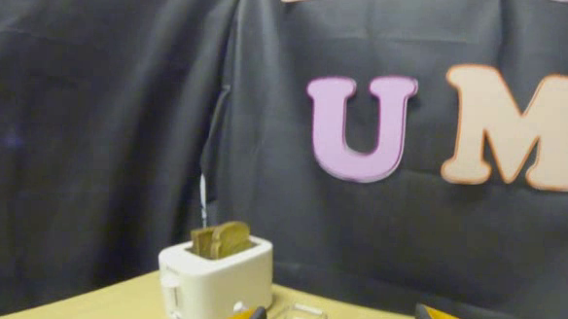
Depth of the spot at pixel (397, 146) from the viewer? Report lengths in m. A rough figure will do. Around 0.77 metres
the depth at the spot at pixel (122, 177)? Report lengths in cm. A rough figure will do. Around 97 centimetres
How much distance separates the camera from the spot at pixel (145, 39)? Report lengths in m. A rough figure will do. Around 0.96 metres
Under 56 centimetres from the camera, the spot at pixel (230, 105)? No
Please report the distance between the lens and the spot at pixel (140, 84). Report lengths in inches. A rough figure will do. Around 39 inches
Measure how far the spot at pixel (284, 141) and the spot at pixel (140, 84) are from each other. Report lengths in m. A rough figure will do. Around 0.55 metres
